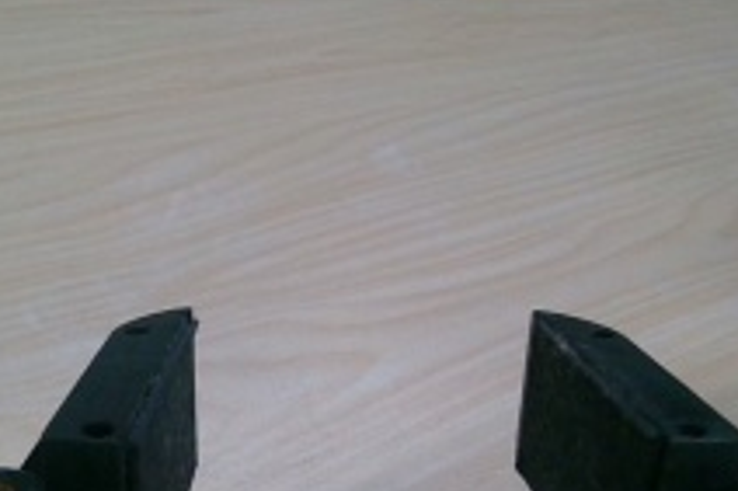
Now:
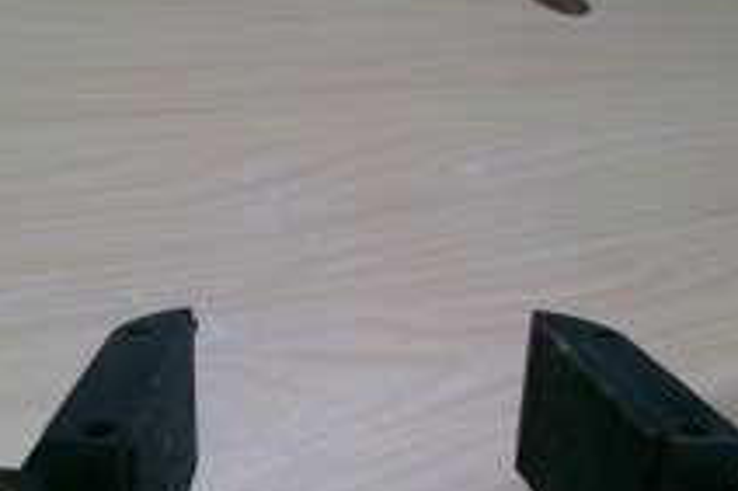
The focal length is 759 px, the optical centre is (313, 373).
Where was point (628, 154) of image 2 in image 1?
[551, 120]
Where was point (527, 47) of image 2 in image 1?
[444, 17]
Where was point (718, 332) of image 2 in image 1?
[648, 297]
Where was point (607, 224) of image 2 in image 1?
[530, 195]
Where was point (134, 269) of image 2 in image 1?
[29, 294]
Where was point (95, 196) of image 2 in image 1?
out of view
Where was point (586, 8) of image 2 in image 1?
out of view
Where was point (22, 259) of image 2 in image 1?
out of view
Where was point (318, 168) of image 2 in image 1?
[224, 167]
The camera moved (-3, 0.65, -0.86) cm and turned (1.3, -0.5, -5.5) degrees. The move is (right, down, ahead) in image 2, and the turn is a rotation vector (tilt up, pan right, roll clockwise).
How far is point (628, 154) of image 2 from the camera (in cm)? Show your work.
In image 1: (551, 120)
Lens distortion: small
With the camera's turn undone = (551, 120) rotated by (-1.3, 0.5, 5.5) degrees = (579, 162)
Parallax in x = 579 - 628 = -49 px
Pixels from centre = 579 - 313 = 266 px
Depth = (focal length * move right - pixels from centre * move ahead) / parallax = (759 * (-3) - 266 * (-0.86)) / (-49) = (-2277 - (-228.76)) / (-49) = -2048.24 / (-49) = 41.8 cm
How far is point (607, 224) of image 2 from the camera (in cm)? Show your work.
In image 1: (530, 195)
Lens distortion: small
With the camera's turn undone = (530, 195) rotated by (-1.3, 0.5, 5.5) degrees = (551, 234)
Parallax in x = 551 - 607 = -56 px
Pixels from centre = 551 - 313 = 238 px
Depth = (focal length * move right - pixels from centre * move ahead) / parallax = (759 * (-3) - 238 * (-0.86)) / (-56) = (-2277 - (-204.68)) / (-56) = -2072.32 / (-56) = 37.0 cm
